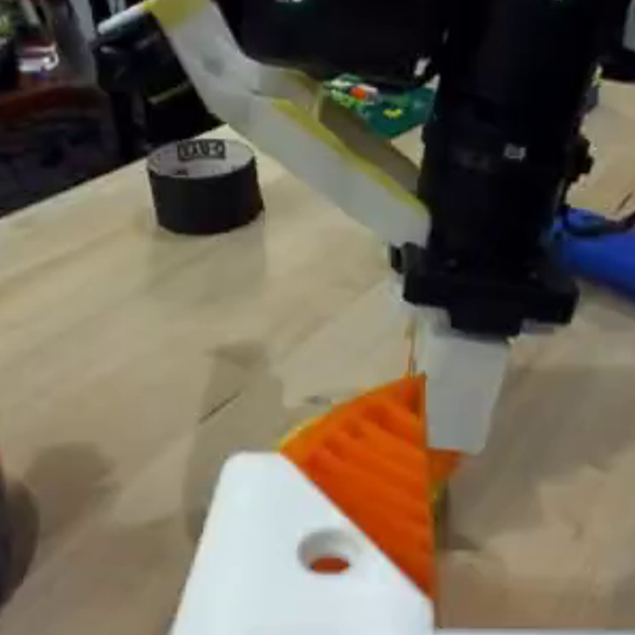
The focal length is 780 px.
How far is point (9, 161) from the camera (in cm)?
303.5
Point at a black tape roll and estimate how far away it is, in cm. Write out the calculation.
Position in the image: (204, 169)
Opposite edges: (154, 194), (258, 178)
Size in the image = √((258 − 154)² + (194 − 178)²) = 105 px
True size ≈ 8.1 cm
Depth = focal length × true size ÷ size in the image = 780 × 8.1 ÷ 105 = 60.2 cm
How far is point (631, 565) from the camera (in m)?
0.36
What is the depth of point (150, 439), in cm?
42.4
